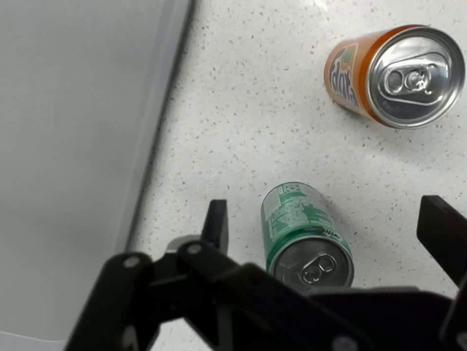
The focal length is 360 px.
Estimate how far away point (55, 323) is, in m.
0.345
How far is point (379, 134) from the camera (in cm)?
30.6
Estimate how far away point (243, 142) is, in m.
0.303
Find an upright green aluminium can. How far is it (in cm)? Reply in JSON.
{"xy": [302, 220], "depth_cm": 23.4}
